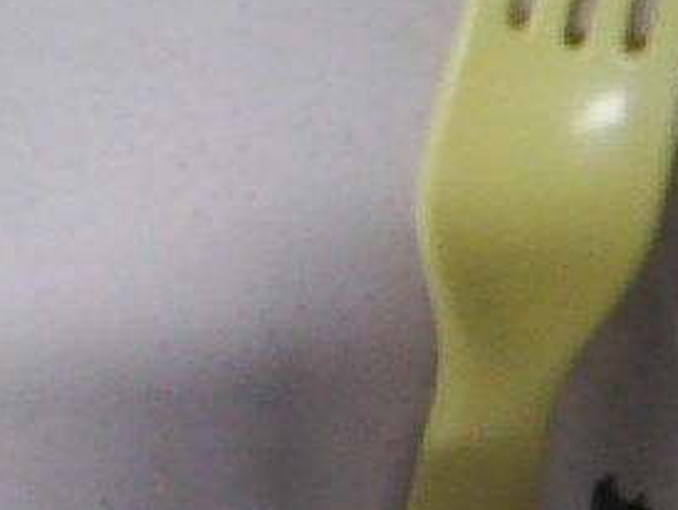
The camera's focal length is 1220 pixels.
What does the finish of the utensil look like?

It is smooth and slightly glossy, with a bright highlight near the slots.

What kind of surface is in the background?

It is a plain, pale greyish surface with soft shadows on it.

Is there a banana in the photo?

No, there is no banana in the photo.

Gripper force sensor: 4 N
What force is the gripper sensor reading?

The gripper force sensor reads 4 N.

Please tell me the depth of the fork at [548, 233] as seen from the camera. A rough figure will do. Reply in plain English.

I'd say 12 cm.

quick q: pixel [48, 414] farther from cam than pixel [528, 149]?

yes

